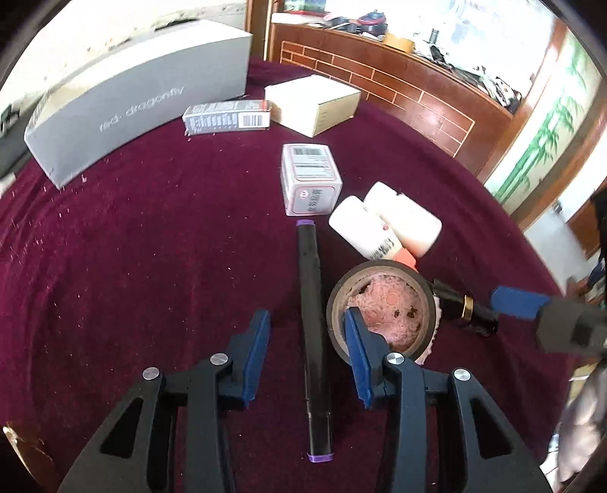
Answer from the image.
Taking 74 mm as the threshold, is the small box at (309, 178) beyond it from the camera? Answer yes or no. yes
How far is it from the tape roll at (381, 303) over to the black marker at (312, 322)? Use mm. 37 mm or so.
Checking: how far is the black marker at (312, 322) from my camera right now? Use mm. It's 119 mm away.
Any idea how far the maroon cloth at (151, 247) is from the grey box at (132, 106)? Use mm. About 177 mm.
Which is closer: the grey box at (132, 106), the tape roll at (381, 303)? The tape roll is nearer.
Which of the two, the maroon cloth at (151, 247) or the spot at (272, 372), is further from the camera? It would be the maroon cloth at (151, 247).
